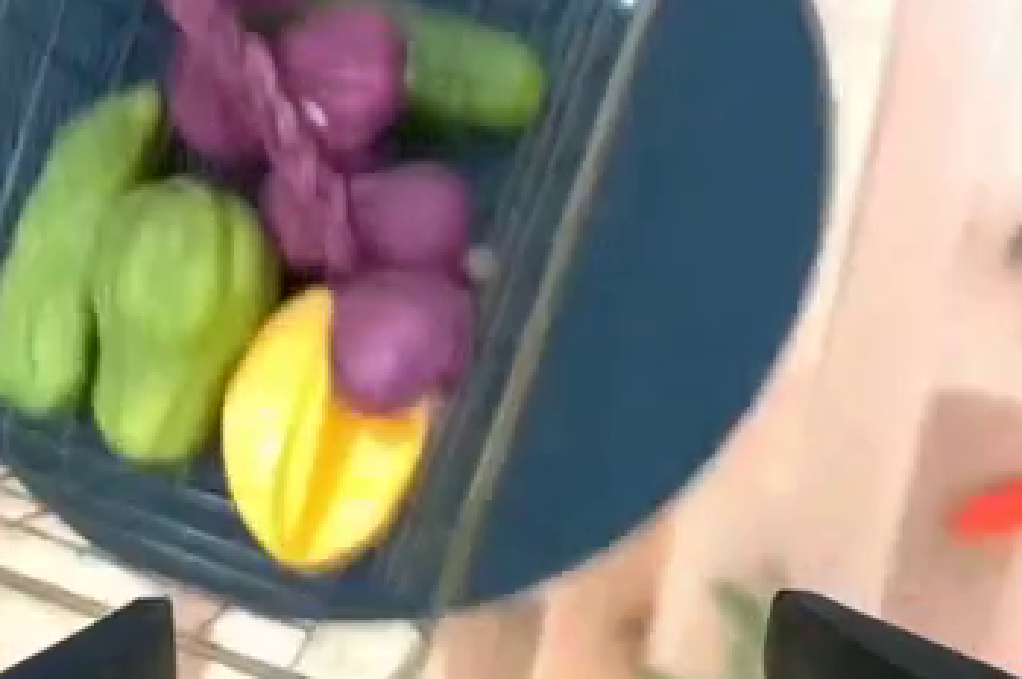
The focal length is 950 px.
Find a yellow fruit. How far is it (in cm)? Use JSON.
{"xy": [311, 452], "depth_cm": 32.7}
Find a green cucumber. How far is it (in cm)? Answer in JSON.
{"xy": [461, 71], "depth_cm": 34.6}
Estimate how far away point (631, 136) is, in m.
0.377
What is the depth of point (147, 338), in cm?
33.7
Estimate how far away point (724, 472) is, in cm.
38.0
